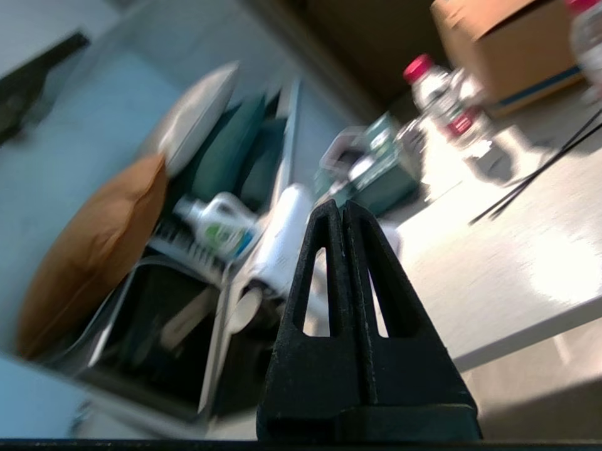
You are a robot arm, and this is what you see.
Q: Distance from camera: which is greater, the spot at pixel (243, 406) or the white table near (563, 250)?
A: the spot at pixel (243, 406)
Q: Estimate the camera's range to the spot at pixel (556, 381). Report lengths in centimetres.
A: around 119 cm
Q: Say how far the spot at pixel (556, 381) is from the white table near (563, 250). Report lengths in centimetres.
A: around 91 cm
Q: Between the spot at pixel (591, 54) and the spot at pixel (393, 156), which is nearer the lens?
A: the spot at pixel (591, 54)
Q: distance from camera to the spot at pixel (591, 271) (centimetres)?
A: around 48 cm
